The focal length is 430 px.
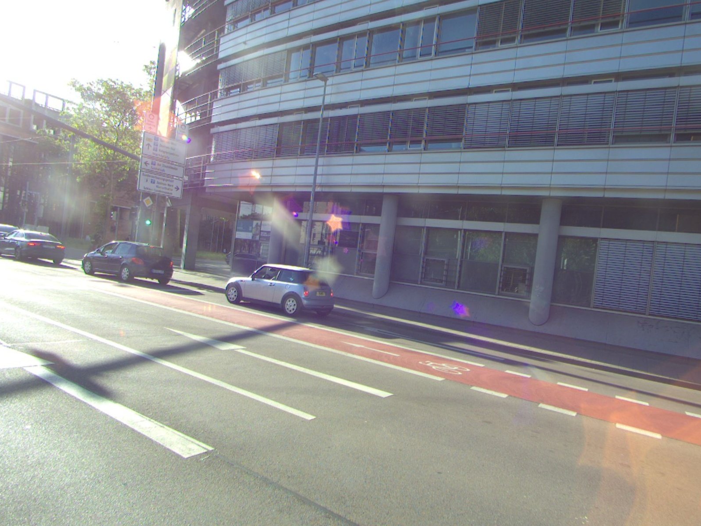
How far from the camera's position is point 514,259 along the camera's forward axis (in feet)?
49.0

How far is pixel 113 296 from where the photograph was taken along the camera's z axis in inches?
486

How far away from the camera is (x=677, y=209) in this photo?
1230cm

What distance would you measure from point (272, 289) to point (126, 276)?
712cm

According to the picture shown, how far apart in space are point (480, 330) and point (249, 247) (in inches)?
582

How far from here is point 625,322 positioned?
1248 cm

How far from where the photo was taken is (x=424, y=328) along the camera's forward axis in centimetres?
1282

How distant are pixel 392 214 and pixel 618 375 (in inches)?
375

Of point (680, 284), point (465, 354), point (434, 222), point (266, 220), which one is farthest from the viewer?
point (266, 220)

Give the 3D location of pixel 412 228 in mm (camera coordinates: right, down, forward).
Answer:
(2481, -1320, 16976)

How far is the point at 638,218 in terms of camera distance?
12820 millimetres

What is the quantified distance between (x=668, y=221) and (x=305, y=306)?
11.0 m

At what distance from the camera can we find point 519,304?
14.2 metres

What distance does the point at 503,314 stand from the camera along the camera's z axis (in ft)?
46.5

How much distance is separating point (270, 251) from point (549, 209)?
12.2 metres

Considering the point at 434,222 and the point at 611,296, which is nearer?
the point at 611,296

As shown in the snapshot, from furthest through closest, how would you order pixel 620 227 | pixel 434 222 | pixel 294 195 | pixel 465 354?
1. pixel 294 195
2. pixel 434 222
3. pixel 620 227
4. pixel 465 354

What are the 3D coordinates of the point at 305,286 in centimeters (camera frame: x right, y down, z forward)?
(-128, 65, 1253)

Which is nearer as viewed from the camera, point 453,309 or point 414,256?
point 453,309

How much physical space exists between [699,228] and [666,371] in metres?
4.76

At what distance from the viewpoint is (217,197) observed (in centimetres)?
2660

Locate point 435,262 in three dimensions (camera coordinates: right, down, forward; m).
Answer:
(3.30, -0.01, 16.59)
